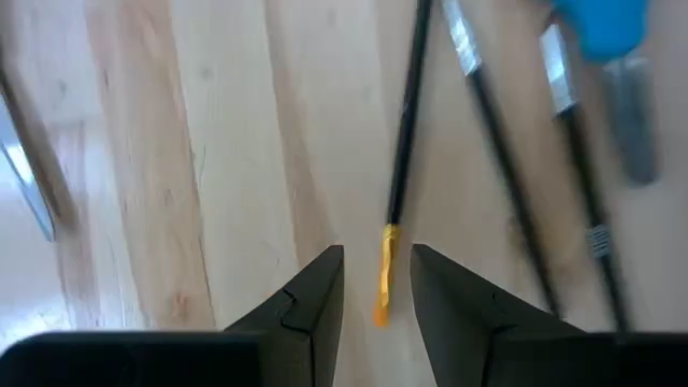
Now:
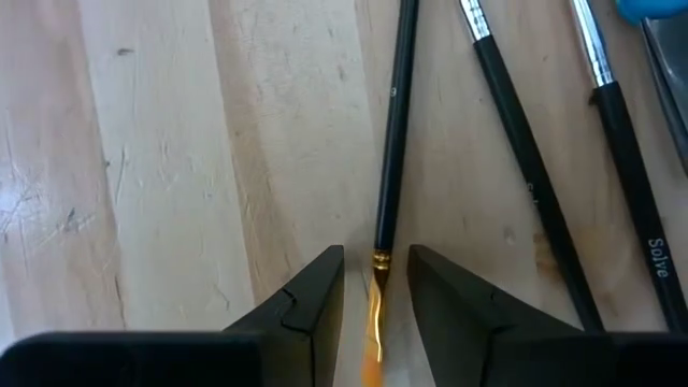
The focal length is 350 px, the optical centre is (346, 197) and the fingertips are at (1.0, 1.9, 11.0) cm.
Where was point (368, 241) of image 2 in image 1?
[381, 216]
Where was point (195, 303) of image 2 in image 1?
[255, 259]
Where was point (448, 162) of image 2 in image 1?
[445, 160]
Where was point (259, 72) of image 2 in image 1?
[304, 91]
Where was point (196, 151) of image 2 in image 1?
[257, 147]
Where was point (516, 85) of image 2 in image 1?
[501, 103]
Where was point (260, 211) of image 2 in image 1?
[303, 194]
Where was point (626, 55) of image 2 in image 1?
[589, 82]
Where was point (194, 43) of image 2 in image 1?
[256, 68]
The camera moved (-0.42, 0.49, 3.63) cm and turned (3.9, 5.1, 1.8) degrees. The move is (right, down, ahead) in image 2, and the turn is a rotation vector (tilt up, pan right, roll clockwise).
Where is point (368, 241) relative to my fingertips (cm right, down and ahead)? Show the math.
In image 1: (381, 216)
Lens distortion: small
Corrected for the turn = (381, 216) rotated by (-3.9, -5.1, -1.8) degrees = (351, 239)
Shift in x = 351 - 368 = -17 px
Pixels from centre = 351 - 346 = 5 px
Depth = (focal length × move right - pixels from centre × move ahead) / shift = (350 × (-0.42) - 5 × 3.63) / (-17) = (-147 - 18.15) / (-17) = -165.15 / (-17) = 9.7 cm
Right of the camera = (x - centre x) × depth / focal length = (368 - 346) × 9.7 / 350 = 0.6 cm
Down from the camera = (y - centre y) × depth / focal length = (241 - 197) × 9.7 / 350 = 1.2 cm
Offset = (right, down, depth) - fingertips = (0.6, 1.2, 9.7) - (1.0, 1.9, 11.0) = (-0.4, -0.7, -1.3) cm
Between the fingers? maybe
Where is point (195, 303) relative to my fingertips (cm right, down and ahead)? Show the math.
In image 1: (255, 259)
Lens distortion: small
Corrected for the turn = (255, 259) rotated by (-3.9, -5.1, -1.8) degrees = (222, 289)
Shift in x = 222 - 195 = 27 px
Pixels from centre = 222 - 346 = -124 px
Depth = (focal length × move right - pixels from centre × move ahead) / shift = (350 × (-0.42) - (-124) × 3.63) / 27 = (-147 - (-450.12)) / 27 = 303.12 / 27 = 11.2 cm
Right of the camera = (x - centre x) × depth / focal length = (195 - 346) × 11.2 / 350 = -4.8 cm
Down from the camera = (y - centre y) × depth / focal length = (303 - 197) × 11.2 / 350 = 3.4 cm
Offset = (right, down, depth) - fingertips = (-4.8, 3.4, 11.2) - (1.0, 1.9, 11.0) = (-5.8, 1.5, 0.2) cm
Between the fingers? no
